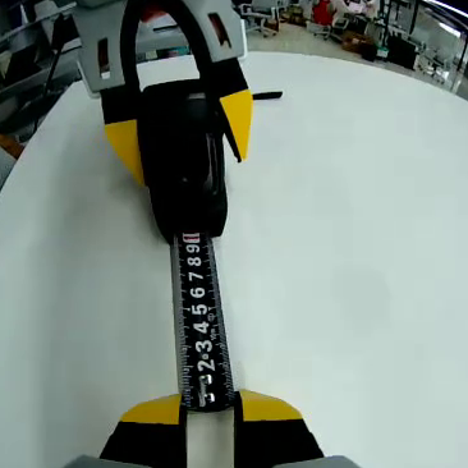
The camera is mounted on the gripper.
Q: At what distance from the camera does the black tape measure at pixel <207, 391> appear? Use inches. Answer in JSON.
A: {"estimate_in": 4.4}
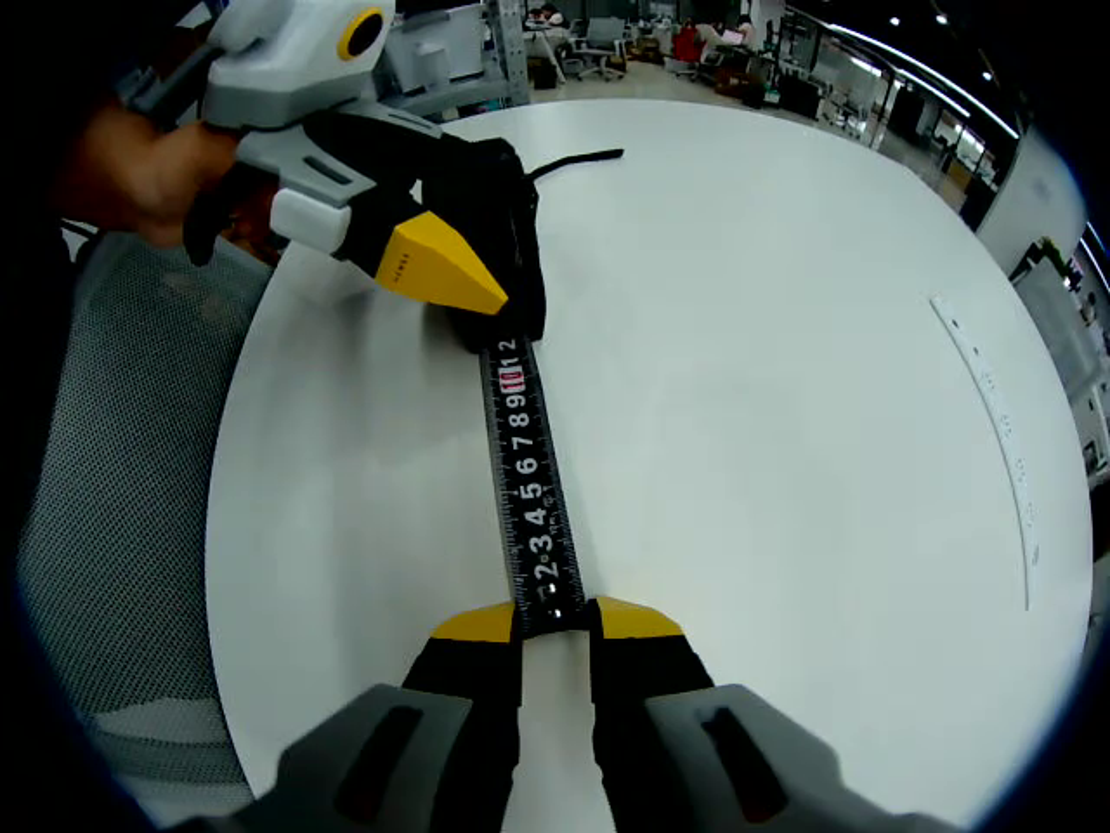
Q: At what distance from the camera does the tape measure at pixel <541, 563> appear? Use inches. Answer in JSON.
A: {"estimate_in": 4.5}
